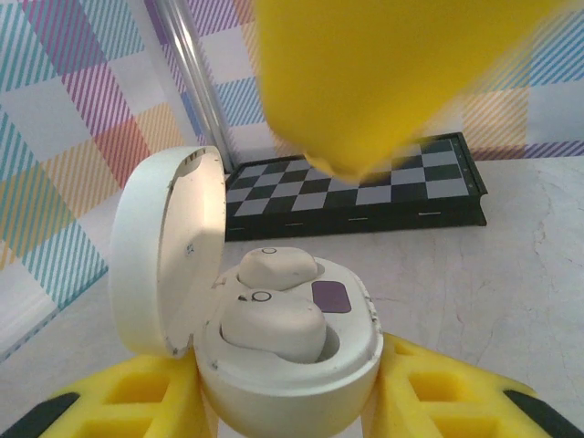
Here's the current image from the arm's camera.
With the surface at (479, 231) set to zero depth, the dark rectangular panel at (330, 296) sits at -306 millimeters.
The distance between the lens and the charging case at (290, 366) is 61 millimeters.
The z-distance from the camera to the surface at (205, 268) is 94 millimeters.
